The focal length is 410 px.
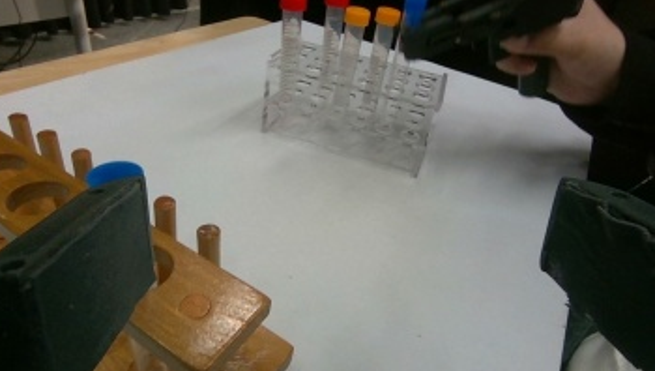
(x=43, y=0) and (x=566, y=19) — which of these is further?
(x=43, y=0)

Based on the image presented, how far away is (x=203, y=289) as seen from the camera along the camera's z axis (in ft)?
0.45

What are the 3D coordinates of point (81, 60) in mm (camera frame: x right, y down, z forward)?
(-315, -160, 497)

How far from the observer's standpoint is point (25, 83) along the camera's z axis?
0.43 metres

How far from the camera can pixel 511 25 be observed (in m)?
0.30

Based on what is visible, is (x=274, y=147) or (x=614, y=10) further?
(x=614, y=10)

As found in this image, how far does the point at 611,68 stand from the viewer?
340mm

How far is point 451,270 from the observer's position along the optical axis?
0.941 ft

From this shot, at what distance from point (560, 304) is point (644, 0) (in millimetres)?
1116

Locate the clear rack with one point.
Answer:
(352, 115)

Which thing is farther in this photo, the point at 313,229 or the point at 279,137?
the point at 279,137

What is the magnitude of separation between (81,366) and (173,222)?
13.3 centimetres

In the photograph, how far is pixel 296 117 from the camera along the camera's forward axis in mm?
379

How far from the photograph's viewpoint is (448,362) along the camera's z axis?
229mm

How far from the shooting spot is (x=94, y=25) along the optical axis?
6.888 ft

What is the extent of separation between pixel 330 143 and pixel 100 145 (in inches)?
7.95

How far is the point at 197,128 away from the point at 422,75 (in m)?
0.22

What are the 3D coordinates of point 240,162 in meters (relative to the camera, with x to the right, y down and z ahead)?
(-0.075, -0.020, 0.347)
